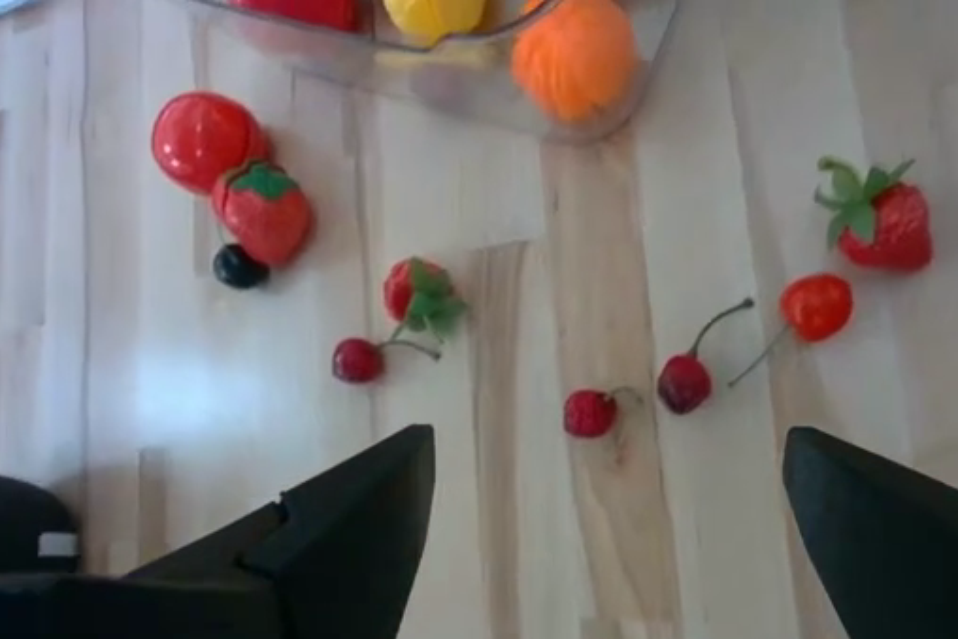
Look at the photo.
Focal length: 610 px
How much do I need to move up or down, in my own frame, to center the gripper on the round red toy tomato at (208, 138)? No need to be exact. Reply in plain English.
Target offset 5 centimetres up.
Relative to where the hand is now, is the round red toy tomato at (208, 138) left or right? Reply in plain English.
Going by the photo, left.
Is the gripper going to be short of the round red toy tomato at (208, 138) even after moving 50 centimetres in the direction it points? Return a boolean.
False
